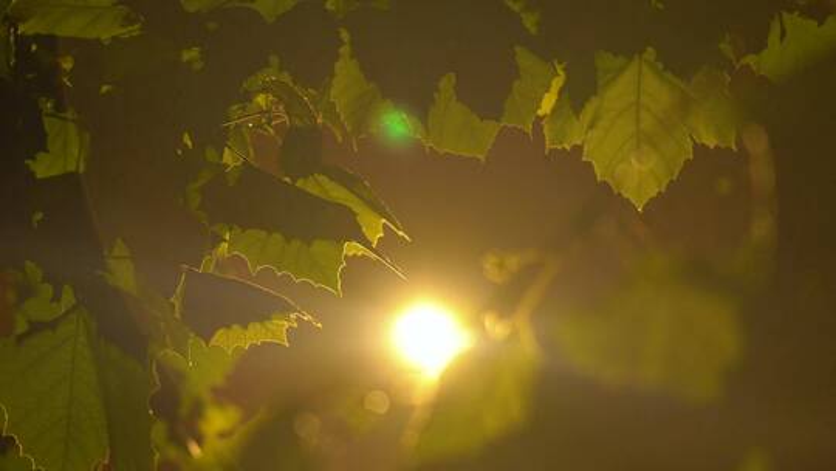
The distance from the camera to the dark silhouetted leaf at <457, 124> is 801 millimetres.
Checking pixel <525, 378> against pixel <234, 67>, the farther from the camera turns out to be pixel <525, 378>.
Relative to the camera, pixel <632, 76> sits at a depth of 815 millimetres.
From the lens, pixel <660, 8> is about 804 millimetres away.
